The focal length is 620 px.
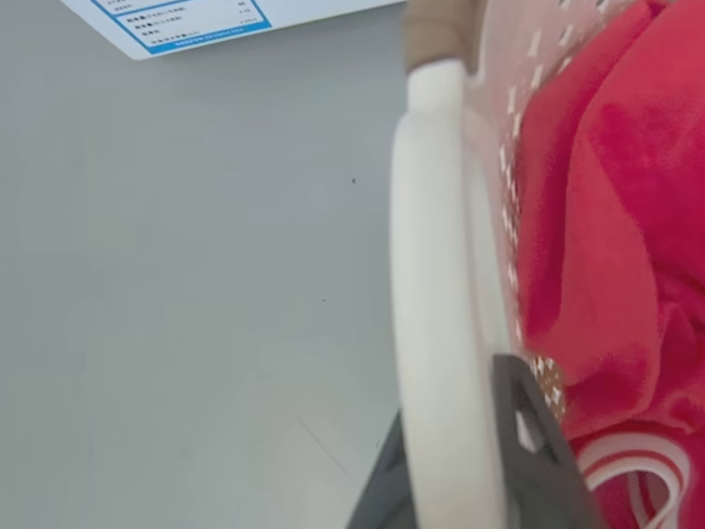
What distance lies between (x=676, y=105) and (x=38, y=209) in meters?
0.246

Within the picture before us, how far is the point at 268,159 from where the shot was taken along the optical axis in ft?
0.818

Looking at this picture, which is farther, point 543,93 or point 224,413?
point 224,413

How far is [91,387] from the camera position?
0.267 meters

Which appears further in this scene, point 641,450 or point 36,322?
point 36,322

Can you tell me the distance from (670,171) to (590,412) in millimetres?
56

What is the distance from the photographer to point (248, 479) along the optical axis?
0.249 meters

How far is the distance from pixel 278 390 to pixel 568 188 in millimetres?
156

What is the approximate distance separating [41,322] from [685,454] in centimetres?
24.5

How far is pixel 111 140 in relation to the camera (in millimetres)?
267

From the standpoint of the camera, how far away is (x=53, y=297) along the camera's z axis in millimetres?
272

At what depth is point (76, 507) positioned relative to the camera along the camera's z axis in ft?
0.876

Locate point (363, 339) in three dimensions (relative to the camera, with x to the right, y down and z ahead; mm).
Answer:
(4, 28, 236)

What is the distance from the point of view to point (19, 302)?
276 mm

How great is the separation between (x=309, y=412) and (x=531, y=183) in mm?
145

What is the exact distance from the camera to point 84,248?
0.269 meters

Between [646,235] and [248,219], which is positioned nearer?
[646,235]

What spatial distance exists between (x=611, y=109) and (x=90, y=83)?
218mm

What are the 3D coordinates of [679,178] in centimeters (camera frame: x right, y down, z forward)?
(6.9, -1.9, 12.1)

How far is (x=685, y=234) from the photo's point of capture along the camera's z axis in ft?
0.411

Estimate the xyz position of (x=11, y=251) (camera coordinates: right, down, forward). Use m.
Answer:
(-0.134, -0.005, 0.278)
